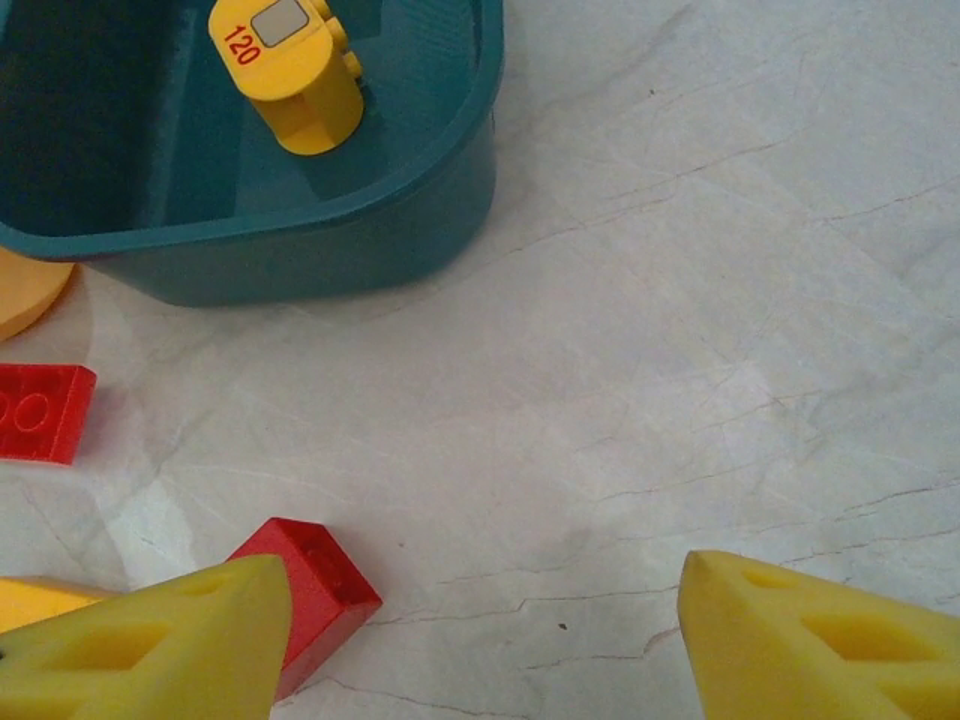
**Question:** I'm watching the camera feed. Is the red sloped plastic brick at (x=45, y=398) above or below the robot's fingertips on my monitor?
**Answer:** Above

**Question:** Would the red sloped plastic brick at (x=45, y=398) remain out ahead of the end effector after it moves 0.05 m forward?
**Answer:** Yes

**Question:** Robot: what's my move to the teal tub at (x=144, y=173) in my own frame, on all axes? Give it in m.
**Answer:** 0.133 m to the left, 0.037 m up and 0.173 m forward

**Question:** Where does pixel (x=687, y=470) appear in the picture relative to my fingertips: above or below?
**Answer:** Above

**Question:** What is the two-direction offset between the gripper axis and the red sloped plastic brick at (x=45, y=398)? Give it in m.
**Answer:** 0.142 m to the left and 0.023 m down

